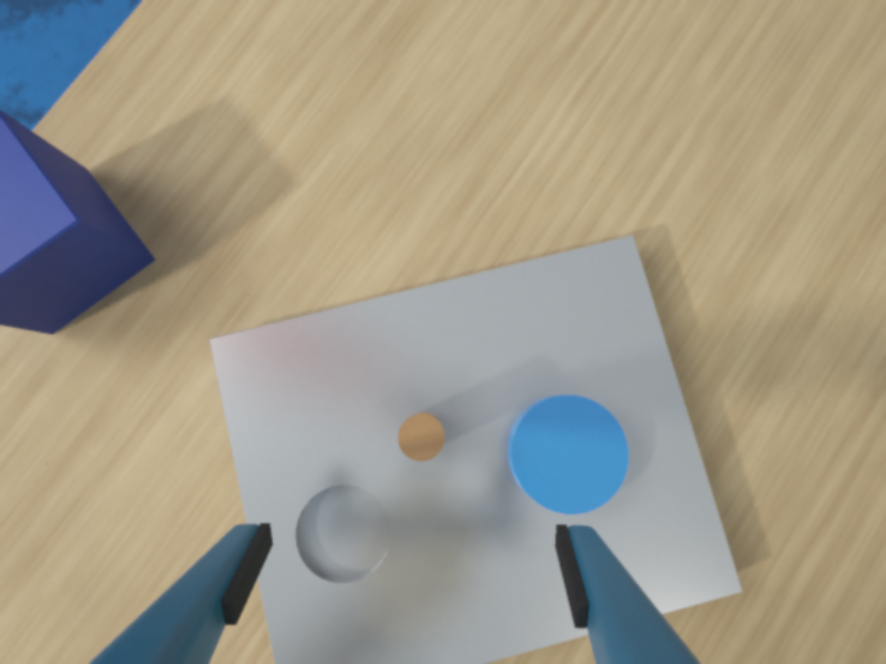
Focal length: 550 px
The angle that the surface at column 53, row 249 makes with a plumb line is 1°.
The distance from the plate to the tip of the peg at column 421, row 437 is 1.2 inches.
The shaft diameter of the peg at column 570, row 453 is 1.4 inches.
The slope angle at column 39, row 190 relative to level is 0°.
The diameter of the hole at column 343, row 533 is 1.2 inches.
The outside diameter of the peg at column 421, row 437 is 0.5 inches.
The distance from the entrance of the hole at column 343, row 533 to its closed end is 0.2 inches.
